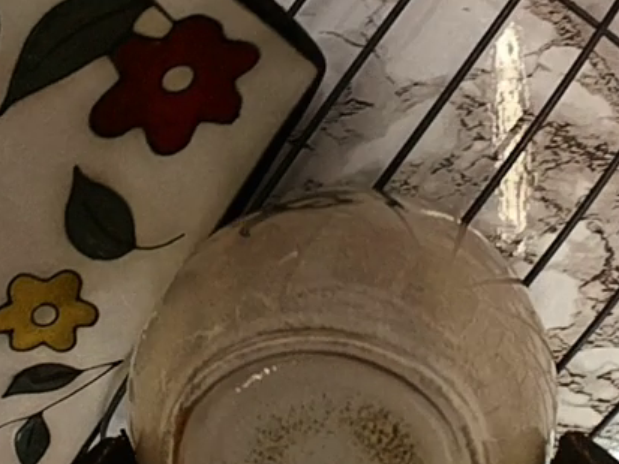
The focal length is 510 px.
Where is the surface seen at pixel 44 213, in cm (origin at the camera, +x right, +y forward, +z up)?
(-7.0, 12.1, 0.4)

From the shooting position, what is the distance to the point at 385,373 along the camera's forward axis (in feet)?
0.257

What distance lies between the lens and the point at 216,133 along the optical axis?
5.37 inches

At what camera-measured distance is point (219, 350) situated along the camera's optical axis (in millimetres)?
84

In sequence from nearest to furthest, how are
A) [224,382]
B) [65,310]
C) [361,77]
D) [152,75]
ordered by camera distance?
[224,382] < [152,75] < [65,310] < [361,77]

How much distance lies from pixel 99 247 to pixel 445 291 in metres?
0.099

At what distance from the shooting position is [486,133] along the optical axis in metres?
0.156

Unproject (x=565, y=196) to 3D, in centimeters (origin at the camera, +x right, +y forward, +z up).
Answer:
(8.4, 15.2, 1.1)

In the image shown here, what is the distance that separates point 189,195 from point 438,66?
8.9 centimetres

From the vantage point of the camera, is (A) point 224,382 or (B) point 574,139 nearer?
(A) point 224,382

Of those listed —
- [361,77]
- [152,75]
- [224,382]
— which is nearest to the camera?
[224,382]

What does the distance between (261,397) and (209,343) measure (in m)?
0.013

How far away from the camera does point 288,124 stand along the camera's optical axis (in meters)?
0.145

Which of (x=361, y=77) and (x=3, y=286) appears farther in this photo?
(x=361, y=77)

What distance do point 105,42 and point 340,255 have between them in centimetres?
7.0

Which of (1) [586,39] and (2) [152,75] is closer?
(2) [152,75]

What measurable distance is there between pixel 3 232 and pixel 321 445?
9.5 centimetres

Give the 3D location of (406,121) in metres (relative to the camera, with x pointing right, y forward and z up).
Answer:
(0.032, 0.161, 0.036)

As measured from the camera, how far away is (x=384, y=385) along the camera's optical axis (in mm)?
78

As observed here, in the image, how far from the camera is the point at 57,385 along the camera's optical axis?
0.156 metres

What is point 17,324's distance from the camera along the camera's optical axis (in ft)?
0.441

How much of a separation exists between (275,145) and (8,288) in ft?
0.290

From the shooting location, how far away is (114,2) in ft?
0.308
